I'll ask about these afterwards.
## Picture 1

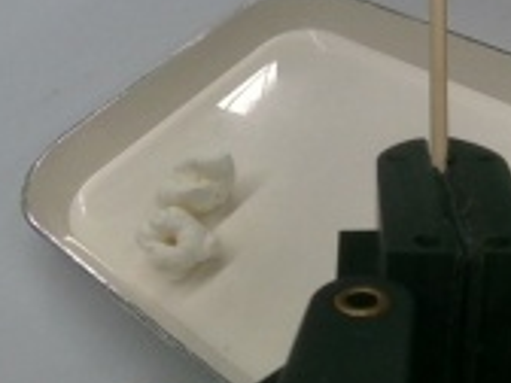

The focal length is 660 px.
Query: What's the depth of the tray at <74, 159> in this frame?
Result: 24.8 centimetres
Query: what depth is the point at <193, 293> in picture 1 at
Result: 21.0 centimetres
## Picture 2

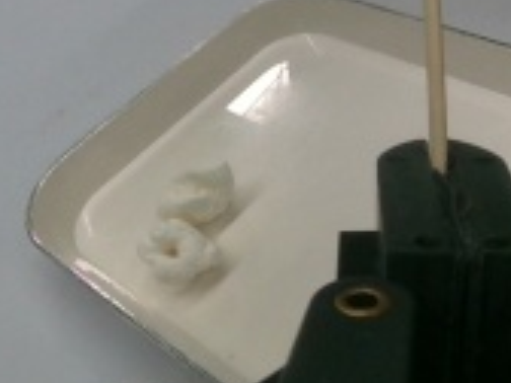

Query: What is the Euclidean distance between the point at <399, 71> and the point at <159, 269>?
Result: 12.0 centimetres
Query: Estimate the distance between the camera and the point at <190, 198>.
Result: 21.6 centimetres
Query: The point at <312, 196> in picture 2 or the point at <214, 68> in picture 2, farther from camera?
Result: the point at <214, 68> in picture 2
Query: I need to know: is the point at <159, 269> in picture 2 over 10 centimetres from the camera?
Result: yes
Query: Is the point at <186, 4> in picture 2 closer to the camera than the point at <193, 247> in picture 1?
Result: no
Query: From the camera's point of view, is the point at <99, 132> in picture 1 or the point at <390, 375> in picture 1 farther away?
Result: the point at <99, 132> in picture 1
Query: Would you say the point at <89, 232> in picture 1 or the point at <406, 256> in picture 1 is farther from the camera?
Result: the point at <89, 232> in picture 1
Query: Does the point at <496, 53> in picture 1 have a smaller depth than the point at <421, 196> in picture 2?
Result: no
